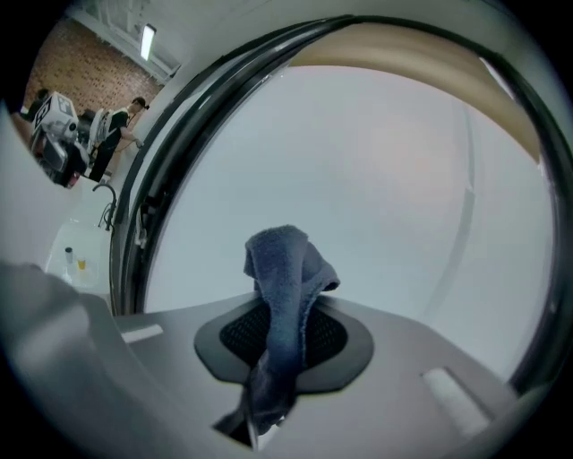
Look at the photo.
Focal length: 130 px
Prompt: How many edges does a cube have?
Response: A cube has twelve edges.

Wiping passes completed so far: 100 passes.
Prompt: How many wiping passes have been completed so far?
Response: A total of 100 passes have been completed so far.

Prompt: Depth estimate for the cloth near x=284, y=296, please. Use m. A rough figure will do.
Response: 0.08 metres

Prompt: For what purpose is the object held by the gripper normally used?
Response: Wiping and cleaning surfaces

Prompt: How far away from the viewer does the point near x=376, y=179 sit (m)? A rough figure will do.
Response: 0.12 metres

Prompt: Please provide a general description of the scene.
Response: A wide-angle camera shows a gripper holding a blue cloth in front of a large, pale, smooth surface with a dark border. At the upper left, people and equipment are visible near a brick wall. A lit fixture hangs from the white ceiling.

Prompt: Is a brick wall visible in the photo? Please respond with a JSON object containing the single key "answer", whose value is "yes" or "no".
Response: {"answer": "yes"}

